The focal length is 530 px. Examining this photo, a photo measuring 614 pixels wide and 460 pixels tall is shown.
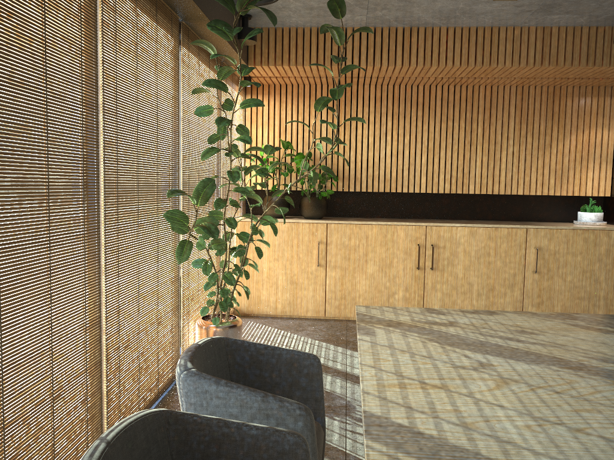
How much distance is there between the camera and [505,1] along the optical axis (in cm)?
507

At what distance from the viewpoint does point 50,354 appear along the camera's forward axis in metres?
2.60

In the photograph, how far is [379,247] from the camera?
6681 mm

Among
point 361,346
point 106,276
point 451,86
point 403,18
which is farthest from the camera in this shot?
point 451,86

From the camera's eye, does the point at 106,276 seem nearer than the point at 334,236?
Yes

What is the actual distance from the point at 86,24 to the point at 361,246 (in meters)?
4.47

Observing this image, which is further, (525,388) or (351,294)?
(351,294)

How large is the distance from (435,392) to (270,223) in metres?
3.00

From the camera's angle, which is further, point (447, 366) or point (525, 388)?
point (447, 366)

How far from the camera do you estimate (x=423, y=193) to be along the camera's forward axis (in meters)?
7.38

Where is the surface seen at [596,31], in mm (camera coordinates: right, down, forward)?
(3168, -2177, 5823)

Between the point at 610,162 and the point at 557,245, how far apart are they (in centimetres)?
147

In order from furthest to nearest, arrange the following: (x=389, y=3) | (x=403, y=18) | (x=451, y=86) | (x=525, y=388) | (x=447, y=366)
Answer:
(x=451, y=86) > (x=403, y=18) > (x=389, y=3) > (x=447, y=366) > (x=525, y=388)

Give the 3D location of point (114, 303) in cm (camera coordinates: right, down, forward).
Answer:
(-120, 46, 332)

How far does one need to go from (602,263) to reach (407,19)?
3766 mm

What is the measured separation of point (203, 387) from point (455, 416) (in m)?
1.00

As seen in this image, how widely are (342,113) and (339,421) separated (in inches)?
175

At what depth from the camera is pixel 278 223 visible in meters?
6.76

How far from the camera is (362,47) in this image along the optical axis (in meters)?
5.98

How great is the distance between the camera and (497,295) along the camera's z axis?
6621 mm

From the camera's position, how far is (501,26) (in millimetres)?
5835

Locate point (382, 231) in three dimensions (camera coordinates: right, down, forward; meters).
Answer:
(0.94, 0.02, 6.66)

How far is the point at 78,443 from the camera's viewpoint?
2.89 meters
